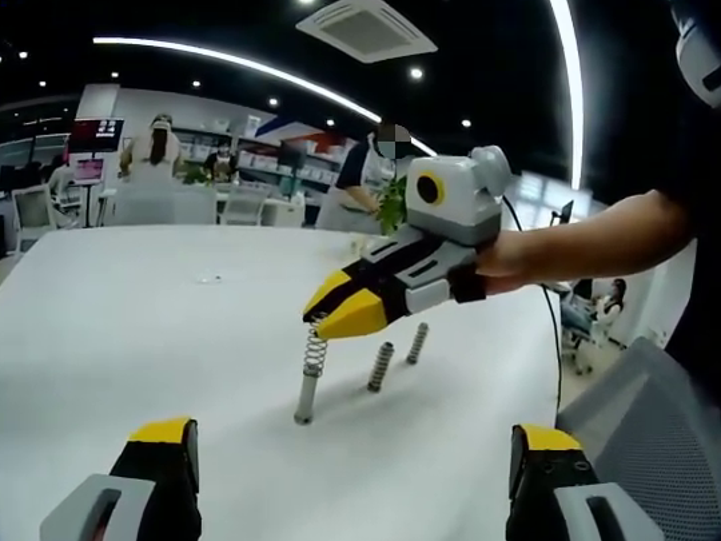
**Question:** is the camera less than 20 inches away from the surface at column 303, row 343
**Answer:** Yes

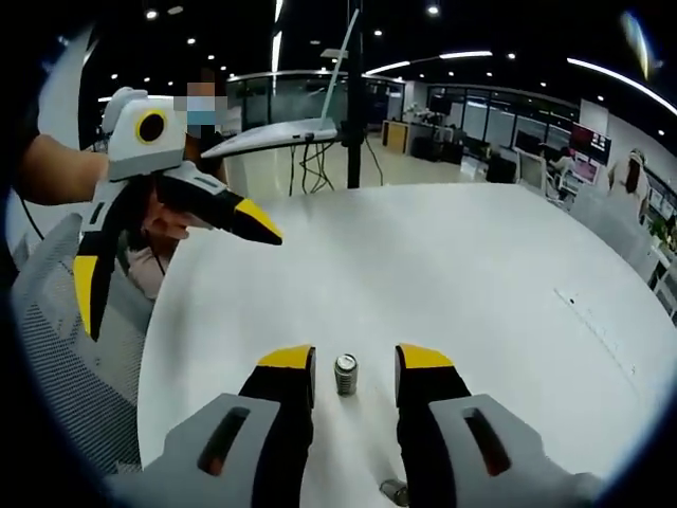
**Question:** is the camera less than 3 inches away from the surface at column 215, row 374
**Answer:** No

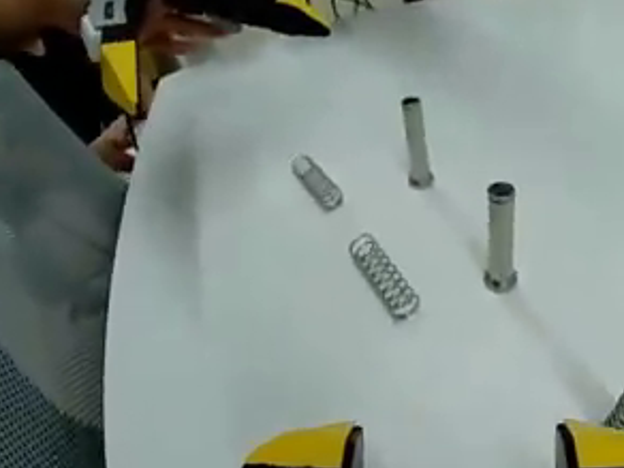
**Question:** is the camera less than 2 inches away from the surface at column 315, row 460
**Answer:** No

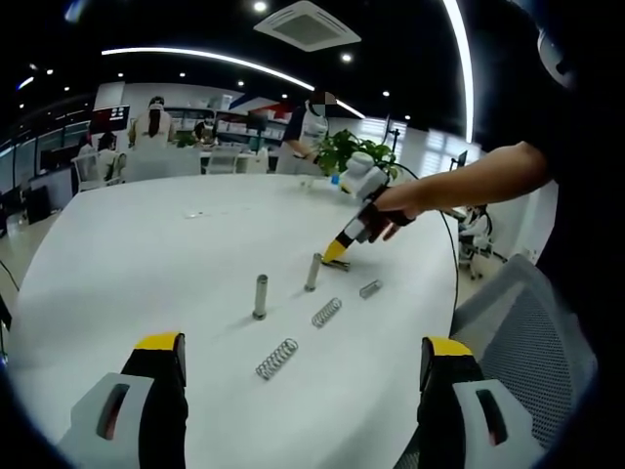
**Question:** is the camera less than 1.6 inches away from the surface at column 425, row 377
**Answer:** No

